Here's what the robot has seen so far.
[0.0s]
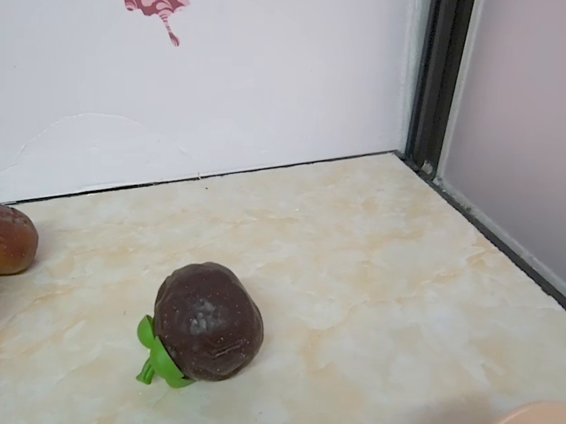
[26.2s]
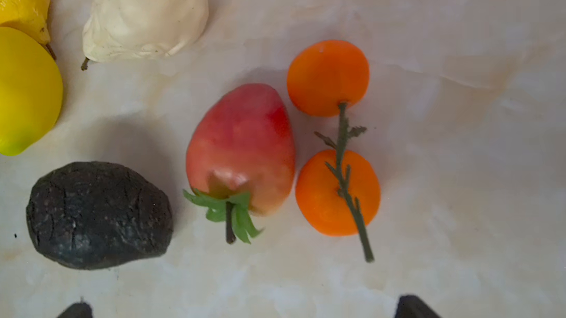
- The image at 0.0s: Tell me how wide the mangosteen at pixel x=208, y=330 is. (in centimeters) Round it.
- About 7 cm
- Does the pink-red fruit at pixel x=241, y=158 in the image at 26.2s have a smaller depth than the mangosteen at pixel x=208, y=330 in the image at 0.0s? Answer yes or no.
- Yes
